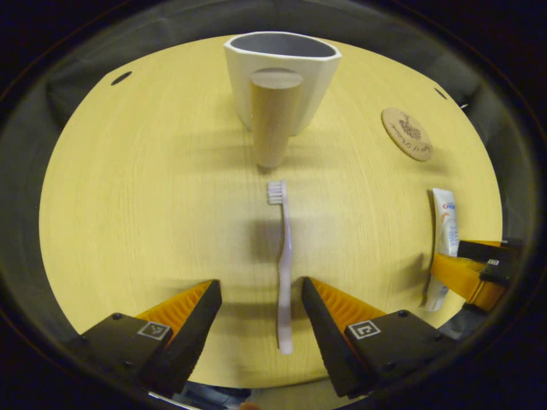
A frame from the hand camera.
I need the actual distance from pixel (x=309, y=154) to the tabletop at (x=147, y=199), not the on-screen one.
Approximately 0.208 meters.
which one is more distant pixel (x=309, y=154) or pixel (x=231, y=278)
Pixel (x=309, y=154).
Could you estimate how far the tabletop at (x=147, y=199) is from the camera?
Approximately 0.184 meters.
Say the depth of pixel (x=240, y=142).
Approximately 0.205 meters.
